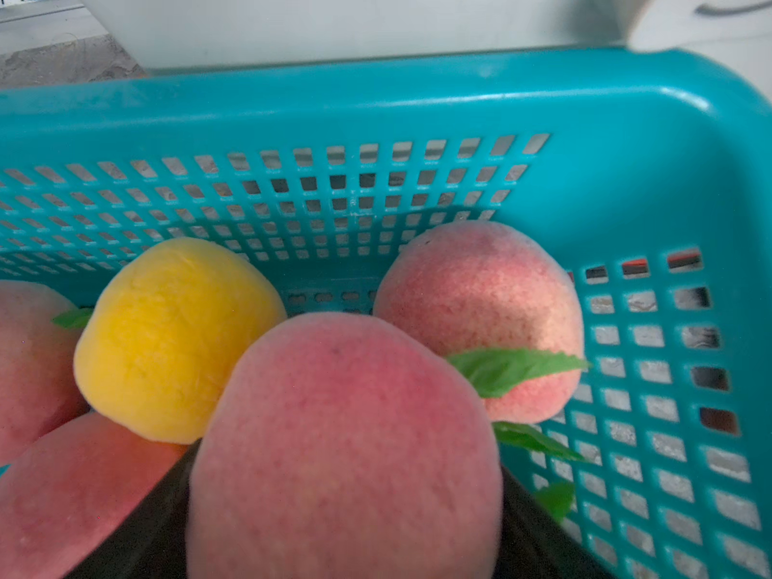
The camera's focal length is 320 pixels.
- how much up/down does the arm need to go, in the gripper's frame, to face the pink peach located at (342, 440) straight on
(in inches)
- Up by 1.3 inches
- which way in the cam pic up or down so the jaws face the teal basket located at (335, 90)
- Up
